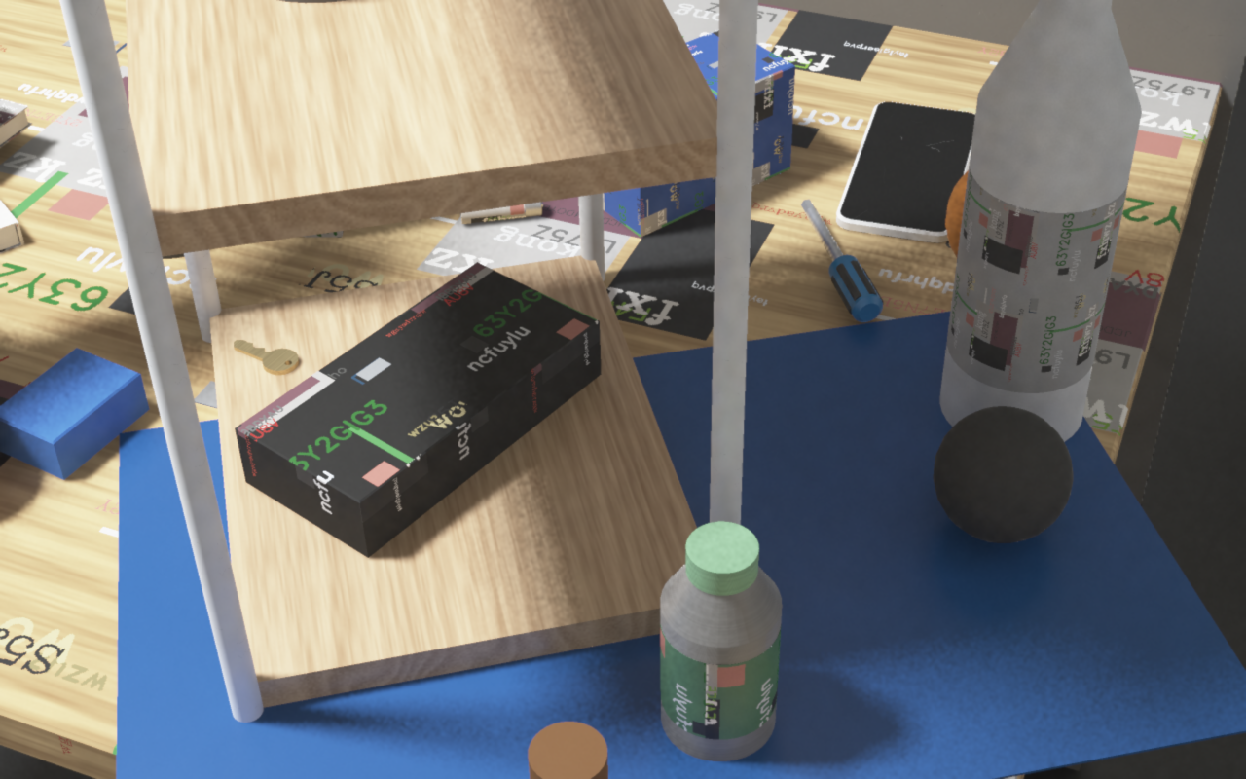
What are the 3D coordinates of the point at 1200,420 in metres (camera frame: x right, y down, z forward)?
(0.674, 0.036, 2.075)

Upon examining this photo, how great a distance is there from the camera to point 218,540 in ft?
2.396

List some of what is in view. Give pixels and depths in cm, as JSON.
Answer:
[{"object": "key", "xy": [272, 358], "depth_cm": 96.8}, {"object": "bottle", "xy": [719, 647], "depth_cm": 73.1}]

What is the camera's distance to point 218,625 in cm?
75.9

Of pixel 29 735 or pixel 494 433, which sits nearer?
pixel 29 735

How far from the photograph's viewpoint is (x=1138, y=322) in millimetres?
1014

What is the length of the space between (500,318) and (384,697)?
8.73 inches

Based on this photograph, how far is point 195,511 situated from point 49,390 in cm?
26.6

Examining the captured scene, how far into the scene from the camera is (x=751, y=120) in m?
0.662

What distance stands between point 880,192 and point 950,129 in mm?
90

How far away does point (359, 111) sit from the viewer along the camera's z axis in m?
0.688

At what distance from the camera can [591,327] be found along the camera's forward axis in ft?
3.049

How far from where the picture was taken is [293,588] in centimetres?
83.9

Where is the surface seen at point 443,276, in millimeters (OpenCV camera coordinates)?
(-104, -66, 1029)

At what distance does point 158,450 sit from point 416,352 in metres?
0.152

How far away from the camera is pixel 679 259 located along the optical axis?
1070 mm

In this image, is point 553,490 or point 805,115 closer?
point 553,490

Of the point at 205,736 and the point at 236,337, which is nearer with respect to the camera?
the point at 205,736
